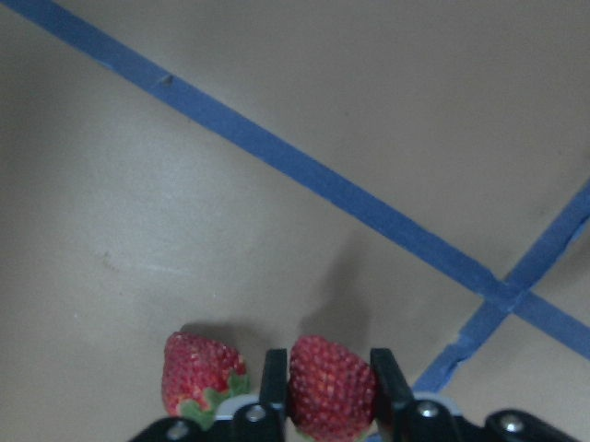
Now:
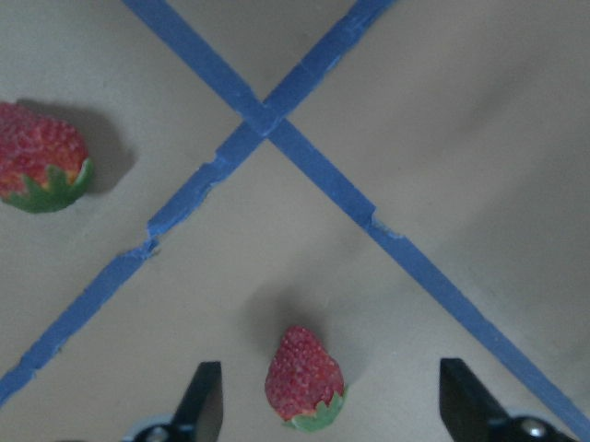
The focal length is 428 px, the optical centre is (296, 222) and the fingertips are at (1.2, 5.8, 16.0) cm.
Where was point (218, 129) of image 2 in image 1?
[461, 312]
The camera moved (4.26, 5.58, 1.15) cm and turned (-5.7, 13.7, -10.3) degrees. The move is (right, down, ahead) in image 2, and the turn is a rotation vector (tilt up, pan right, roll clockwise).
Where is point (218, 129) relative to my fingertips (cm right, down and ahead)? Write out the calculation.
Match in image 1: (461, 312)
Lens distortion: small
Without the rotation = (461, 312) rotated by (5.7, -13.7, 10.3) degrees = (337, 282)
Shift in y = 282 − 129 = 153 px
Pixels from centre = 282 − 222 = 60 px
Depth = (focal length × move down − pixels from centre × move ahead) ÷ shift = (428 × 5.58 − 60 × 1.15) ÷ 153 = (2388.24 − 69) ÷ 153 = 2319.24 ÷ 153 = 15.2 cm
Right of the camera = (x − centre x) × depth ÷ focal length = (218 − 296) × 15.2 ÷ 428 = -2.8 cm
Down from the camera = (y − centre y) × depth ÷ focal length = (129 − 222) × 15.2 ÷ 428 = -3.3 cm
Offset = (right, down, depth) − fingertips = (-2.8, -3.3, 15.2) − (1.2, 5.8, 16.0) = (-4.0, -9.1, -0.8) cm
Would the fingertips close on that exact spot? no
